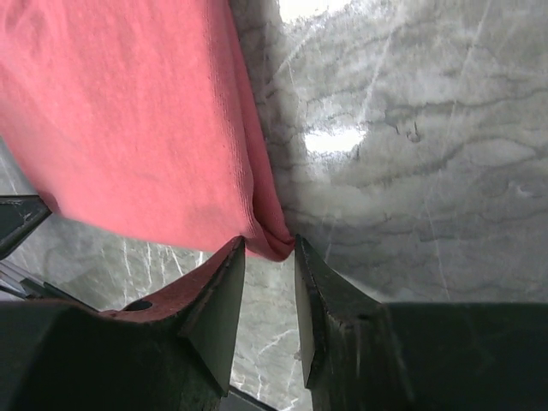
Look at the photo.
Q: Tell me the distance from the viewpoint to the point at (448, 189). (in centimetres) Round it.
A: 10
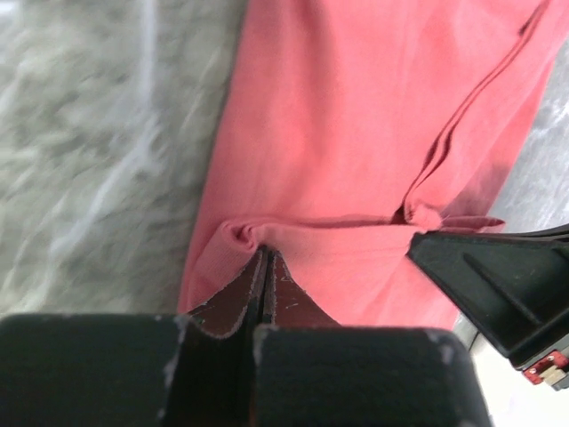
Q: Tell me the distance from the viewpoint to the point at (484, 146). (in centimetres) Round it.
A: 23
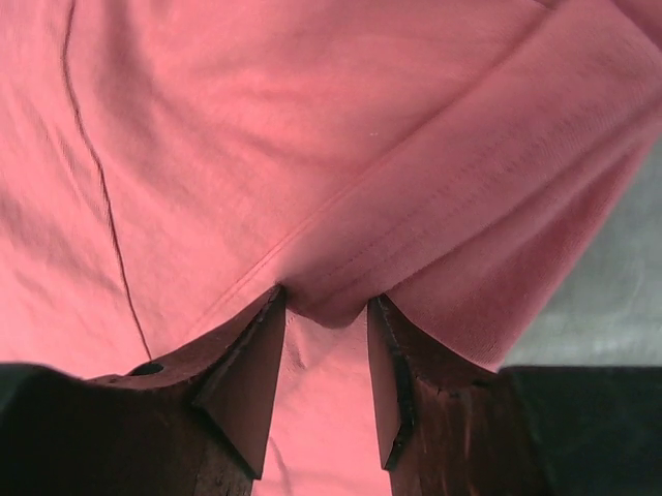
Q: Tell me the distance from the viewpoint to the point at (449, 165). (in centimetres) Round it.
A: 12
